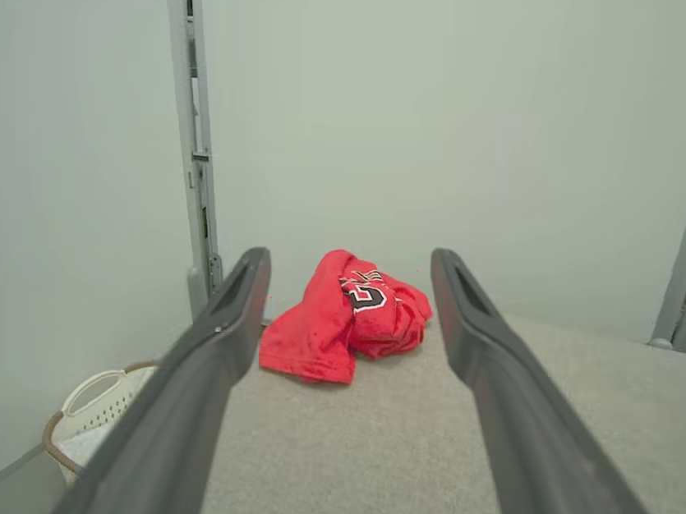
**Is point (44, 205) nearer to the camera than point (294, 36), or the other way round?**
Point (44, 205) is nearer the lens.

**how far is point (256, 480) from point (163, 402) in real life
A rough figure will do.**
They're about 275 millimeters apart.

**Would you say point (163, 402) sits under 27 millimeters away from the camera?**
no

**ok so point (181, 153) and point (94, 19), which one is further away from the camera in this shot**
Looks like point (181, 153).

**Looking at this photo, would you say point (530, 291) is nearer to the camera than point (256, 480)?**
no

